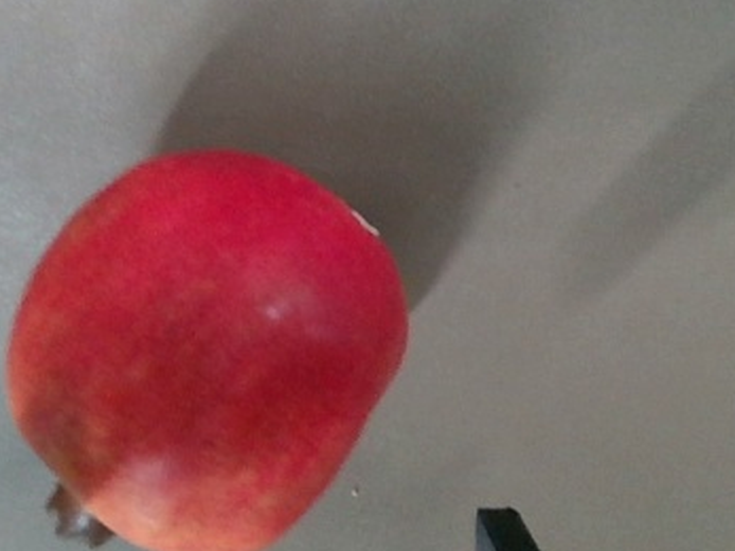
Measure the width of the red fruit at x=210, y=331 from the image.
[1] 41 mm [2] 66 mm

[2] 66 mm

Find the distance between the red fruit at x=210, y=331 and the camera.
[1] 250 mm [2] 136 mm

[2] 136 mm

